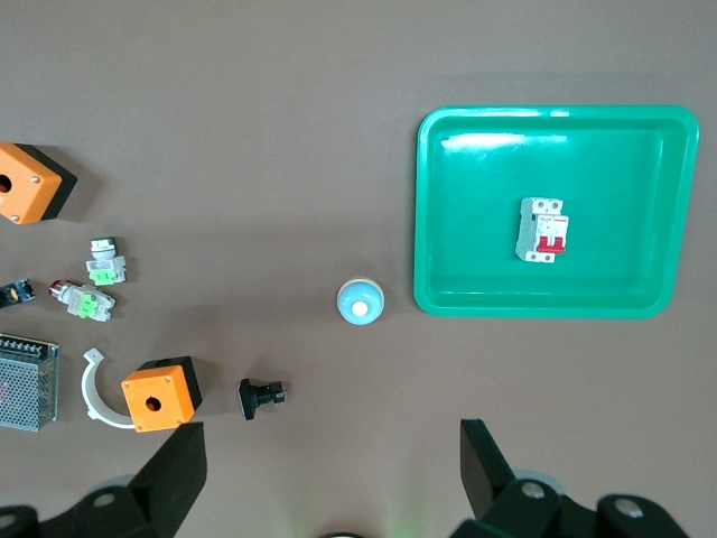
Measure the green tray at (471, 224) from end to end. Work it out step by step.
Actual size: about 33.4 cm
Opposite edges: (415, 210), (687, 212)
Size in pixels = sqrt((687 - 415)^2 + (212 - 210)^2) = 272 px
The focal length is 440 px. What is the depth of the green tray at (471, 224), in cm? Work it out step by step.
Depth = focal length * actual size / size in pixels = 440 * 33.4 / 272 = 54.0 cm
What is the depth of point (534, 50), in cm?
52.3
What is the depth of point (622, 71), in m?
0.52
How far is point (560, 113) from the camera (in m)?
0.52
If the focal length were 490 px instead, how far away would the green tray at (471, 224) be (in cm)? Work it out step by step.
Depth = focal length * actual size / size in pixels = 490 * 33.4 / 272 = 60.2 cm
